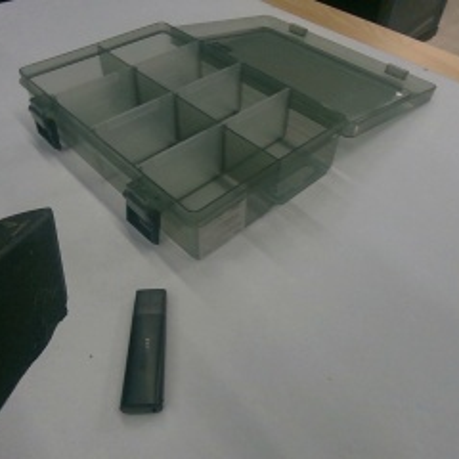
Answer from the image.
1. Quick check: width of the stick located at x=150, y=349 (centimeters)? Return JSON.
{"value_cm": 1.7}
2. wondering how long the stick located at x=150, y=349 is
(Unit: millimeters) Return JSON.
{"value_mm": 60}
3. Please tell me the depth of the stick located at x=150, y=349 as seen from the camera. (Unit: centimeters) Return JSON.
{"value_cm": 19.3}
